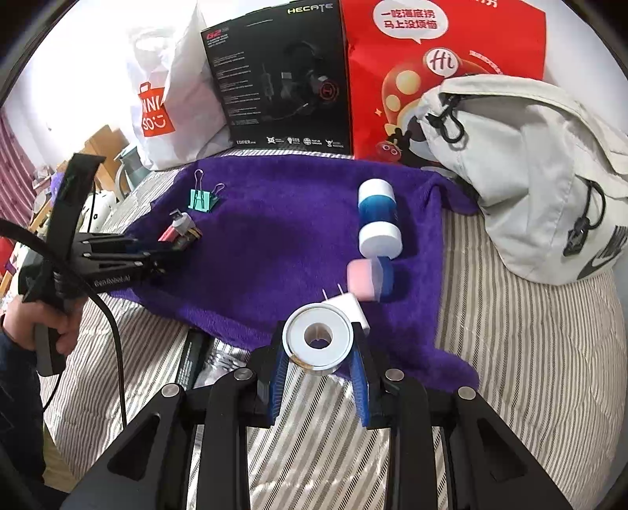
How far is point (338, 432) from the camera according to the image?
5.40 inches

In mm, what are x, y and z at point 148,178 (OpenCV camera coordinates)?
(-364, -188, 396)

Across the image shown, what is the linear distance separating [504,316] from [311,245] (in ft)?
0.630

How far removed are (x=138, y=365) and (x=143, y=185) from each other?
384 mm

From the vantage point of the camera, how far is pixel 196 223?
0.878 ft

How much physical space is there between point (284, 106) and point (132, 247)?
10.45 inches

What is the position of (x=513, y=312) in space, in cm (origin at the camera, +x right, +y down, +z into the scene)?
(17.7, 4.2, 16.4)

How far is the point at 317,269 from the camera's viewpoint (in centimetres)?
21.0

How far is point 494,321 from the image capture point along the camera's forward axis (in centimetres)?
16.4

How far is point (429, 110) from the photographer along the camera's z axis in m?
0.173

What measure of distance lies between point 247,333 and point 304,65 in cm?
30.3

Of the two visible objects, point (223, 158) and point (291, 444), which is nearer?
point (291, 444)

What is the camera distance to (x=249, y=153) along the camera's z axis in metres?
0.361

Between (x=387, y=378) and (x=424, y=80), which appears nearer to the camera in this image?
(x=387, y=378)

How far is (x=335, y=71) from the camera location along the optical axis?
0.220 metres

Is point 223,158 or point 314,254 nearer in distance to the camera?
point 314,254

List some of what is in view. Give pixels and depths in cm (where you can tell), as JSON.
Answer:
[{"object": "striped bedding", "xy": [529, 353]}, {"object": "grey backpack", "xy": [522, 176]}, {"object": "blue-and-white tube", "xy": [378, 219], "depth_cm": 19.1}, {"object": "white tape roll", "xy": [317, 338], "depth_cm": 10.6}, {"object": "white charger plug", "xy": [353, 306], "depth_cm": 16.0}, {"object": "black bar", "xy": [190, 360], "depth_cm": 16.6}]

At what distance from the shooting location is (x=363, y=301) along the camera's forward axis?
0.181 m
